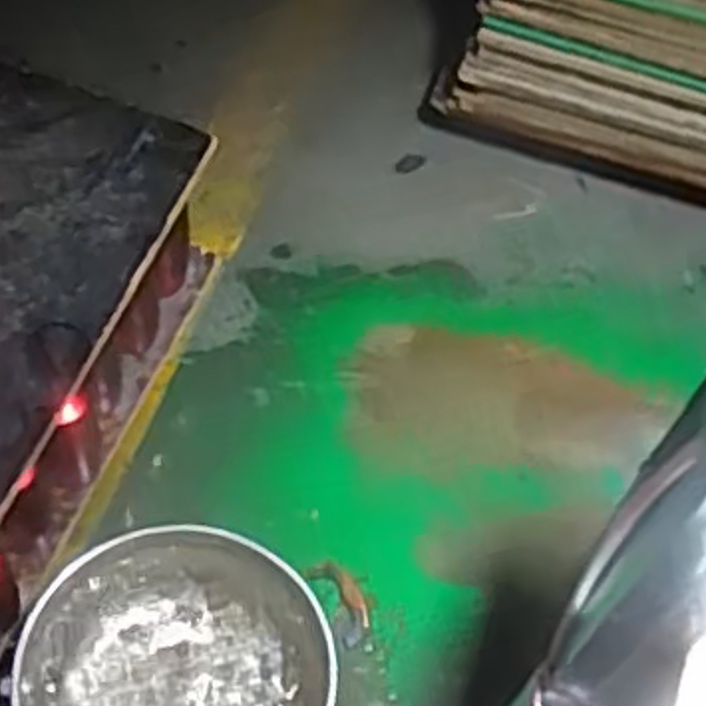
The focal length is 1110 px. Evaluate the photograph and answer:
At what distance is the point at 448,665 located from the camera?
1432mm

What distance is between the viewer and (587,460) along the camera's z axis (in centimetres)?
156.5

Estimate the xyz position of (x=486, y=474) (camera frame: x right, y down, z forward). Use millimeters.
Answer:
(181, 165, 1517)

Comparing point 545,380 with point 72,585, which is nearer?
point 72,585

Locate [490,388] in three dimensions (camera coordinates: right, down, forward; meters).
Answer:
(0.193, 0.051, 1.572)

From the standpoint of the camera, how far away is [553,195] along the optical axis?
1.744 meters

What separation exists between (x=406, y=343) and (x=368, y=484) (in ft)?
0.712

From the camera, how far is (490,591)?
1.446 meters

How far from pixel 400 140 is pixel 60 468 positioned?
801 millimetres

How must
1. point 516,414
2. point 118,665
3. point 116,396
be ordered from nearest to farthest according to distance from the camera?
point 118,665, point 116,396, point 516,414

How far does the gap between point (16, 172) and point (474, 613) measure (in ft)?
2.603

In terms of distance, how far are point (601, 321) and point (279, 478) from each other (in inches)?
23.08

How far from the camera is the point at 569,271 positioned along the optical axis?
5.804ft

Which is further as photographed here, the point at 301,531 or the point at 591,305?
the point at 591,305

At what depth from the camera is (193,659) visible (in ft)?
3.945

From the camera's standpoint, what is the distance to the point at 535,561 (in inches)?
57.10

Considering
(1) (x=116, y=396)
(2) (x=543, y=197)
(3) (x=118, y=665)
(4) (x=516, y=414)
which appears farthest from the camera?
(2) (x=543, y=197)

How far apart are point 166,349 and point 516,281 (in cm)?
57.8

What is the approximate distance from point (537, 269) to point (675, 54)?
370 mm

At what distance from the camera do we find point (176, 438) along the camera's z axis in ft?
5.055

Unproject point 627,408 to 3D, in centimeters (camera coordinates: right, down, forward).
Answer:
(40.7, 8.3, 166.7)

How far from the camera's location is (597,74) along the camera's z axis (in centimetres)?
159.7

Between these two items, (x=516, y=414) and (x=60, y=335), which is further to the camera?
(x=516, y=414)
